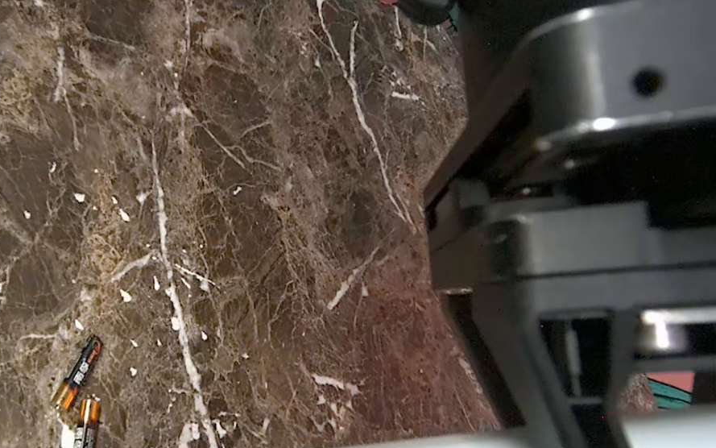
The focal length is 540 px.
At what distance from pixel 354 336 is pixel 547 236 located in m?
0.341

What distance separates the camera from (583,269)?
86mm

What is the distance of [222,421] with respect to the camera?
319mm

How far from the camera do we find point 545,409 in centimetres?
9.1

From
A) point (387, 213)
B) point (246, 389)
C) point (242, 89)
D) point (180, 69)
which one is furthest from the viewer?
point (387, 213)

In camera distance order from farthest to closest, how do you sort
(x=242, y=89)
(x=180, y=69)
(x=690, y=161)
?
(x=242, y=89) → (x=180, y=69) → (x=690, y=161)

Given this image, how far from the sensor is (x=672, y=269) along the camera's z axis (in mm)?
87

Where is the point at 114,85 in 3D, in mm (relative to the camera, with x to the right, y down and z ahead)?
(-182, -98, 382)

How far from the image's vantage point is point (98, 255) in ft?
1.030

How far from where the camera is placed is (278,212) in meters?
0.425

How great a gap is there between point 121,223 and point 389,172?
10.69 inches

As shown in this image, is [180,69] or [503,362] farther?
[180,69]

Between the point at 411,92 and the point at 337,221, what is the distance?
0.213 metres

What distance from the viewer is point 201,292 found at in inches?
13.79

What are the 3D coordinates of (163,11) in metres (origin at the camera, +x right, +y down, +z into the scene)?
(-0.166, -0.169, 0.449)

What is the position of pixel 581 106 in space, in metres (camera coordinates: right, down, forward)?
(0.023, -0.012, 0.070)

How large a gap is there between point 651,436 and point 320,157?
1.297 ft

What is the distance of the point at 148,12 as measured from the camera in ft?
1.431

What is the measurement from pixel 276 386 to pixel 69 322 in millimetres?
142

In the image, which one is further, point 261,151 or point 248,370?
point 261,151

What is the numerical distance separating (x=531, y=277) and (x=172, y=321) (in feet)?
0.930

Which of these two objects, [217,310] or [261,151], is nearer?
[217,310]

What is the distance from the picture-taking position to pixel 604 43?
7.1 cm
